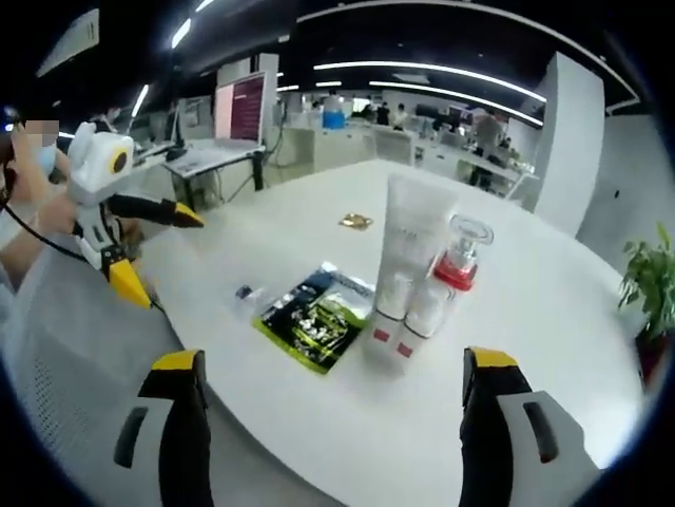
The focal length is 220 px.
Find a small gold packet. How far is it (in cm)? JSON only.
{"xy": [352, 221], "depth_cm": 50.9}
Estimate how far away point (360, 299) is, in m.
0.310
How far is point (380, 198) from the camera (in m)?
0.642
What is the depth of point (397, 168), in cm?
99.4
